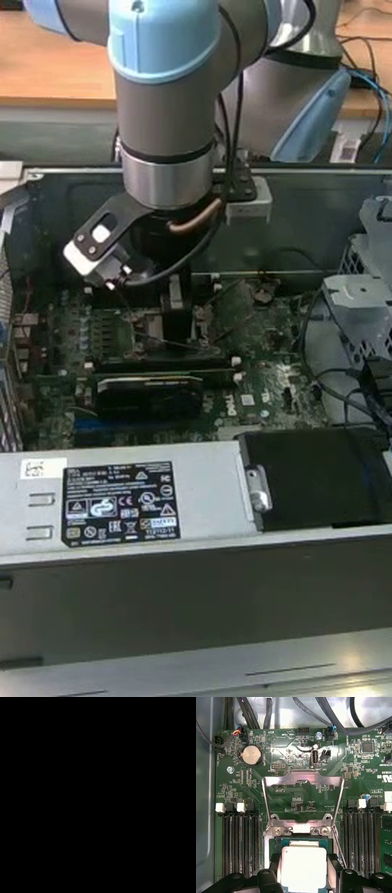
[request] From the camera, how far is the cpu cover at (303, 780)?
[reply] The camera sees the cpu cover at (303, 780) at a depth of 6.7 inches.
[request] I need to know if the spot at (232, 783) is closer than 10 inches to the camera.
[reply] yes
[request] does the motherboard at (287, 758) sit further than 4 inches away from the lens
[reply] yes
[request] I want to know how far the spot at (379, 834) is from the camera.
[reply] Relative to the camera, the spot at (379, 834) sits at a depth of 6.2 inches.
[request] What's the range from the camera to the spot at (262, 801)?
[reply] The distance from the camera to the spot at (262, 801) is 6.7 inches.
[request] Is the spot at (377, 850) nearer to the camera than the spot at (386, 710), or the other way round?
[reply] Of the spot at (386, 710) and the spot at (377, 850), nearest the camera position is the spot at (377, 850).
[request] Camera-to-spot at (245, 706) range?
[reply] From the lens, the spot at (245, 706) is about 7.3 inches away.
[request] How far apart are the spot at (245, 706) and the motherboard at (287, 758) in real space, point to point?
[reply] Going straight from the spot at (245, 706) to the motherboard at (287, 758) covers 3.2 inches.
